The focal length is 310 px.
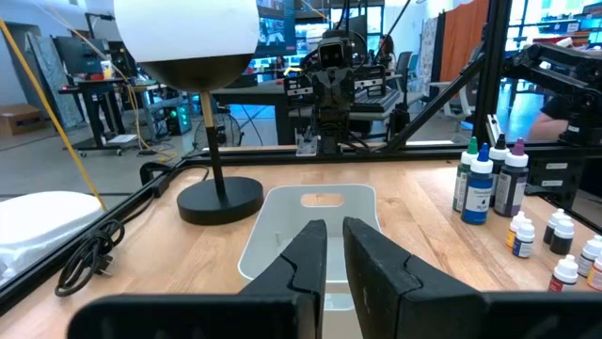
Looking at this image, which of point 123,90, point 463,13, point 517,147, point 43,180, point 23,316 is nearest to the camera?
point 23,316

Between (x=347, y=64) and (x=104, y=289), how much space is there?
50.4cm

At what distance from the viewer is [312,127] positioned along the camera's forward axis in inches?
29.74

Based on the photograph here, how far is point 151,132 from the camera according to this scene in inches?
168.51

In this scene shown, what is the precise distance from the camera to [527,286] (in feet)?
1.07

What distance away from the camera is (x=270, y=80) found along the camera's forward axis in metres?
1.45

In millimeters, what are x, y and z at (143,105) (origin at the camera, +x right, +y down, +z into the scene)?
(-2227, -929, 4213)

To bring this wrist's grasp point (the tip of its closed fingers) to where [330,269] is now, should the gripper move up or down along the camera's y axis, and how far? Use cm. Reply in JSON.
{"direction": "down", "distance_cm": 9.9}

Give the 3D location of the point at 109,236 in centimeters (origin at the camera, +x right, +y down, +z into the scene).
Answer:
(-26.3, 8.7, 41.0)

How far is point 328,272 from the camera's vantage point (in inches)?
14.42

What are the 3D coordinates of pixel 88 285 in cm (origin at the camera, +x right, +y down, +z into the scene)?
(-26.1, 13.8, 36.7)

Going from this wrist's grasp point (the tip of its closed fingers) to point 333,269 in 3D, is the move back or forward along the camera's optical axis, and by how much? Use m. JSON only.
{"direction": "forward", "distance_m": 0.262}

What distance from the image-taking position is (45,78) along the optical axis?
4.04m

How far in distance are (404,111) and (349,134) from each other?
7.40 inches

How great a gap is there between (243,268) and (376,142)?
0.64m

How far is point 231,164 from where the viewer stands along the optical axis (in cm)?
77.3

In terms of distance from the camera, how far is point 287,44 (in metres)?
1.55

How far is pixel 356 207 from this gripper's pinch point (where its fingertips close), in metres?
0.31

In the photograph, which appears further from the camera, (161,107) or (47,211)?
(161,107)

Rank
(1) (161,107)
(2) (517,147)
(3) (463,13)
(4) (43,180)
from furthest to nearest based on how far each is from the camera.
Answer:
(1) (161,107)
(3) (463,13)
(4) (43,180)
(2) (517,147)

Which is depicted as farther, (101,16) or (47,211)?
(101,16)

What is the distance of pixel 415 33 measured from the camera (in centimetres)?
460.2

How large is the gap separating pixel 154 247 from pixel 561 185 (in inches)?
34.80

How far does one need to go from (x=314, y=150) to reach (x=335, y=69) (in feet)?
0.93

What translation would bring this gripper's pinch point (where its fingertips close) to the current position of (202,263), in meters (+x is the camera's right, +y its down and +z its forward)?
(-0.143, 0.100, 0.291)

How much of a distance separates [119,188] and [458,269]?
3.20 metres

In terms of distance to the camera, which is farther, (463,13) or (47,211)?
(463,13)
